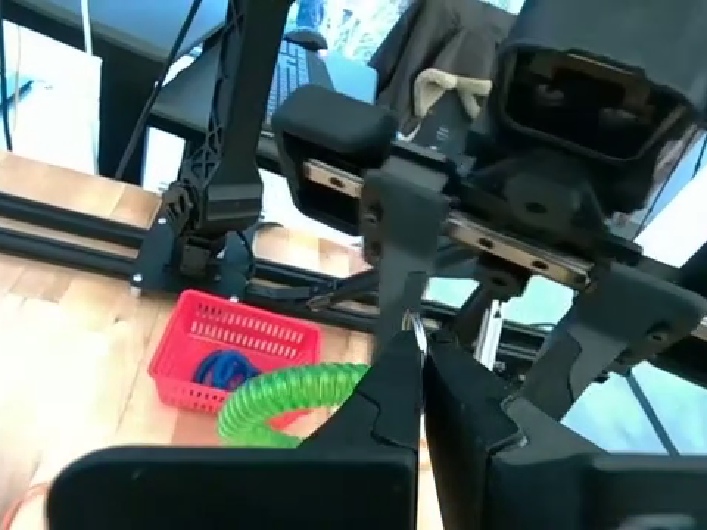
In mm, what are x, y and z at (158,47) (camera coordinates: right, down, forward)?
(-275, -307, 682)

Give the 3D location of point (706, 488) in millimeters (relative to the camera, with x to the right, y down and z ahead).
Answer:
(27, 17, 34)

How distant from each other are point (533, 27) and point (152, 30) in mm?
726

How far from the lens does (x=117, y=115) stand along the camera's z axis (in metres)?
0.751

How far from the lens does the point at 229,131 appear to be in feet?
1.466

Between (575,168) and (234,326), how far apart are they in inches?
17.30

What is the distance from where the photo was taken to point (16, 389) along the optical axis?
0.424 m

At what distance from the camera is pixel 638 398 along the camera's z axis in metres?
2.128

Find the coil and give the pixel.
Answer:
[282,401]

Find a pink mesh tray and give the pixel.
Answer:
[231,342]

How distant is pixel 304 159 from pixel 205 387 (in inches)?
12.44

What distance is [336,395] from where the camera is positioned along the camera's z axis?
0.363 ft

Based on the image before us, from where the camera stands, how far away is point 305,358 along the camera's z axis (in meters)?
0.539

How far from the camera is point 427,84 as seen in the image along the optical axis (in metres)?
1.315

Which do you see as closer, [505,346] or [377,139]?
[377,139]

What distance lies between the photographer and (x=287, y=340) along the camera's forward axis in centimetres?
53.8

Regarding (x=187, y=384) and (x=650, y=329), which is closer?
(x=650, y=329)

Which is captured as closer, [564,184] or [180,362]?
[564,184]

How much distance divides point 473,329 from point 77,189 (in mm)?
548
